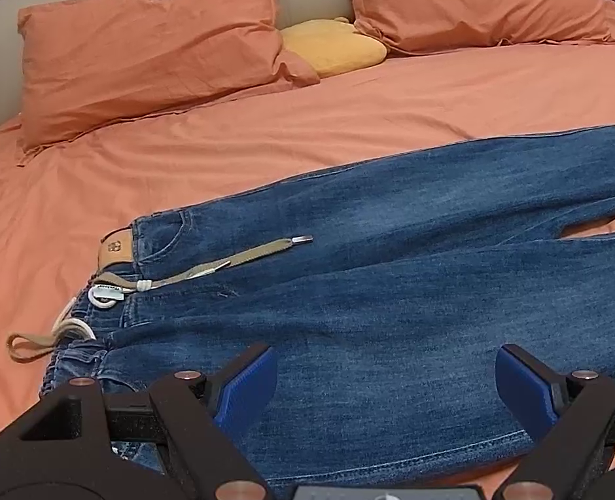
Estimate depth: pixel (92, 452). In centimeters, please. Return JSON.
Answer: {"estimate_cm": 7.0}
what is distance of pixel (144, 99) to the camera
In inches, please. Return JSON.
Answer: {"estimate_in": 36.7}
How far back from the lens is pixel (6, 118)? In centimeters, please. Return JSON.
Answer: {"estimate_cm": 115.3}
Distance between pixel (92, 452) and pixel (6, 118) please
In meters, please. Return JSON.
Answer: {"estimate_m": 1.422}
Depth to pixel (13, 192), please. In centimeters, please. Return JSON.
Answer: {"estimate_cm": 82.7}
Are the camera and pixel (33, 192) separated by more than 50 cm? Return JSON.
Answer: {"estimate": true}
